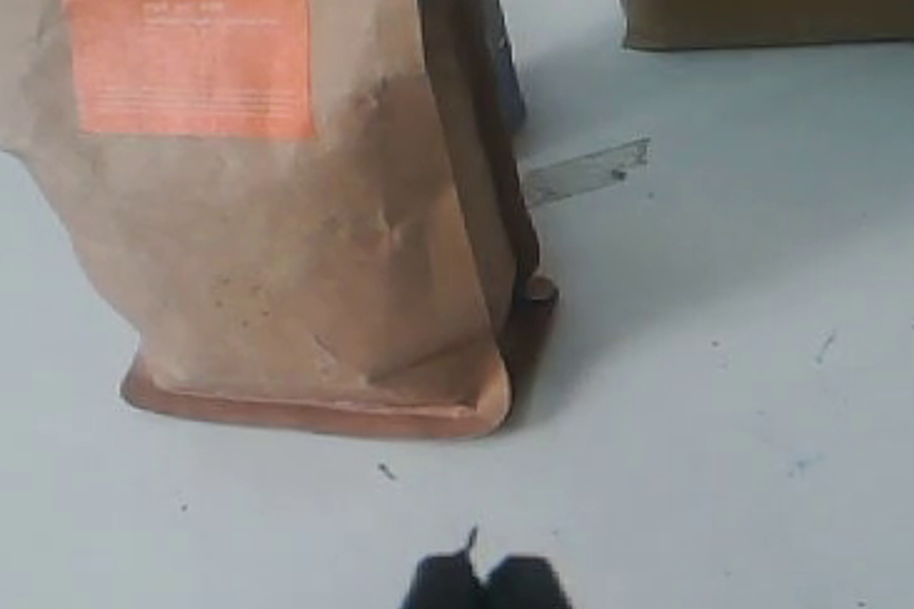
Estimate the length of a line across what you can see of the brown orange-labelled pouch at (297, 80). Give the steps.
True size ≈ 11.9 cm
Opposite edges: (19, 156), (480, 32)
Apparent size = √((480 − 19)² + (156 − 32)²) = 477 px
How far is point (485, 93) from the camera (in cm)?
30.2
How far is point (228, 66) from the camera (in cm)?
27.6
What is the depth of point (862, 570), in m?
0.276
